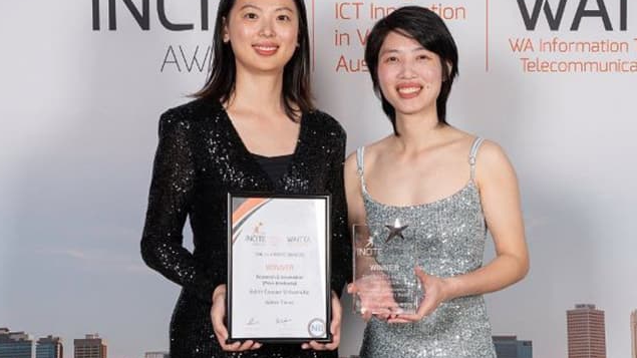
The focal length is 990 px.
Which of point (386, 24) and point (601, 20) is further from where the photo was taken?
point (601, 20)

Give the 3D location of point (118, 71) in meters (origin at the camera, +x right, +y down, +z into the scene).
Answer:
(-0.60, -0.32, 2.97)

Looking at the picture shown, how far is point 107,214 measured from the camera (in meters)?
2.98

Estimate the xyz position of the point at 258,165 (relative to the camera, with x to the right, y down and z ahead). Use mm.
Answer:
(-116, -25, 1908)

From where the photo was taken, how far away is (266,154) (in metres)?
1.94

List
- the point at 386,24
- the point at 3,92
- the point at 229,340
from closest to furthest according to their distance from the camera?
the point at 229,340, the point at 386,24, the point at 3,92

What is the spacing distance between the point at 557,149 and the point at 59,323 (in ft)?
5.20

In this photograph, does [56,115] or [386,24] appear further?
[56,115]

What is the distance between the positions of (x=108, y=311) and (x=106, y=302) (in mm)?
28

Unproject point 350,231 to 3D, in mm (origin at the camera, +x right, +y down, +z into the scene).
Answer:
(66, 107, 2032)

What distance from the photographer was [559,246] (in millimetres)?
3016

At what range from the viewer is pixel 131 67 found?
297 centimetres

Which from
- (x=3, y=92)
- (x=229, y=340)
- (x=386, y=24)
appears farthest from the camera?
(x=3, y=92)

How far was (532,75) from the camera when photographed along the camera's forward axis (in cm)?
301

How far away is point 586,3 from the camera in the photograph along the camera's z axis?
3.00 m

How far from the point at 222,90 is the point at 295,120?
162 millimetres

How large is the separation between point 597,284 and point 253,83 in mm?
1469

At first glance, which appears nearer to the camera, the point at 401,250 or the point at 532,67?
the point at 401,250

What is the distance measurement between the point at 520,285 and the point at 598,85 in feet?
2.14

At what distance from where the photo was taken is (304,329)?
5.73 feet

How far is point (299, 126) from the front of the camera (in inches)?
79.9

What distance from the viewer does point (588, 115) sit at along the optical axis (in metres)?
3.01

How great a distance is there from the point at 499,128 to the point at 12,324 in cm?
157
